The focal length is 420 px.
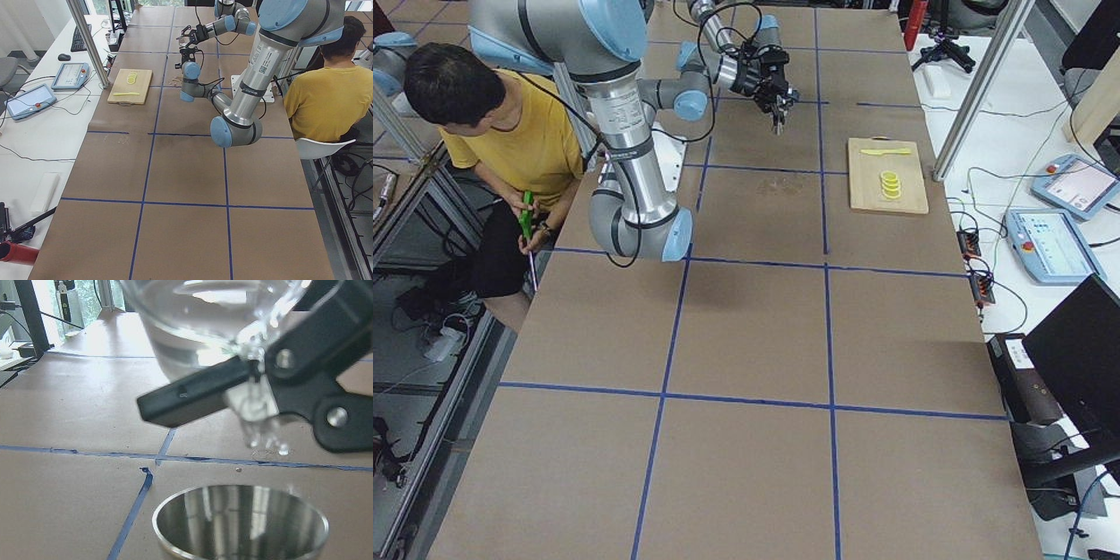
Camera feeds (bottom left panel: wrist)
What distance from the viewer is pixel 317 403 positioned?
4.76 inches

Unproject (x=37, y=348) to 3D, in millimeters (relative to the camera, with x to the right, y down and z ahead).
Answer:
(-389, -187, 1116)

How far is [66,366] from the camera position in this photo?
0.969 m

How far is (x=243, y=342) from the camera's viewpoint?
0.141 m

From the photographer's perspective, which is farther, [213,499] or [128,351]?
[128,351]

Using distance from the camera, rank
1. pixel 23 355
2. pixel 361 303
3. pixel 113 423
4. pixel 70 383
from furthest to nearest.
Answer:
pixel 23 355
pixel 70 383
pixel 113 423
pixel 361 303

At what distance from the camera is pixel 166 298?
0.158m

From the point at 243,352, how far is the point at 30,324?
3.469 ft

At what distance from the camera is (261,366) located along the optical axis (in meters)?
0.130

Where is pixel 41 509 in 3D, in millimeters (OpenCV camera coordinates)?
(-181, 112, 524)

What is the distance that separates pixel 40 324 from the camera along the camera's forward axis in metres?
1.095

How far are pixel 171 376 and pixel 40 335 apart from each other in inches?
40.47

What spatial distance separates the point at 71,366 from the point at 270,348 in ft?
2.931

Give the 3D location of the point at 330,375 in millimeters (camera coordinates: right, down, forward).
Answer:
(42, -13, 121)

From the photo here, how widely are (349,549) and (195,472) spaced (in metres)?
0.222

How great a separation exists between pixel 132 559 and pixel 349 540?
23.5cm

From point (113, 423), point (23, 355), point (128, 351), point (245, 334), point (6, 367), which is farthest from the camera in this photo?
point (23, 355)

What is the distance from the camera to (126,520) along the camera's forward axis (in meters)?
0.494

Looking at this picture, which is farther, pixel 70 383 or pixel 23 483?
pixel 70 383

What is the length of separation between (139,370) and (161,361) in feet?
2.469

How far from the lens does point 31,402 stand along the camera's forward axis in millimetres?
805

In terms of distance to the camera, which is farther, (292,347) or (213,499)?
(213,499)

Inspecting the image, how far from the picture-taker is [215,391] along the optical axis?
0.140 meters
